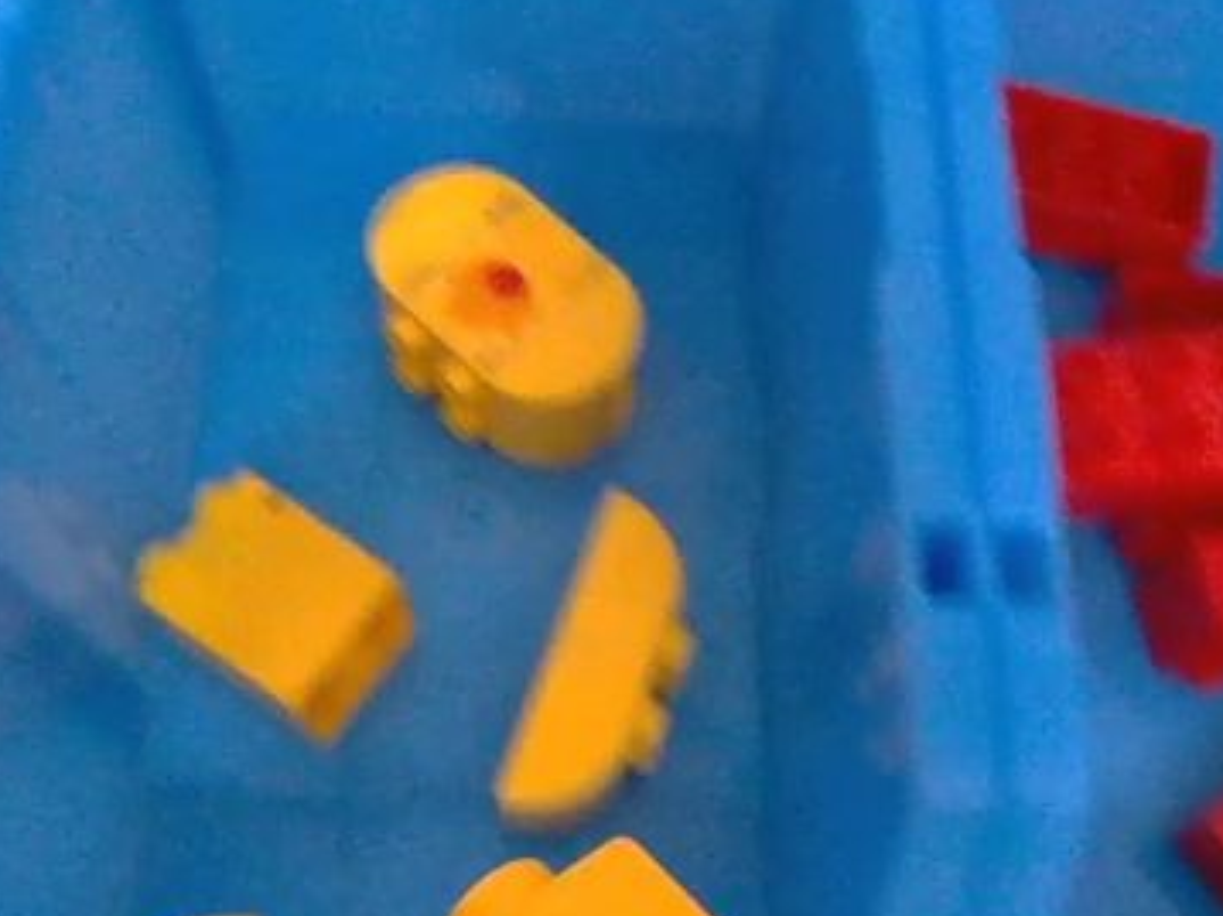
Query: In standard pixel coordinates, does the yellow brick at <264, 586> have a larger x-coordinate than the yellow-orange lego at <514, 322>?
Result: No
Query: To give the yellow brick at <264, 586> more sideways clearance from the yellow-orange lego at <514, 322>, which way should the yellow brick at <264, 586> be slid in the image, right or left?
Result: Left
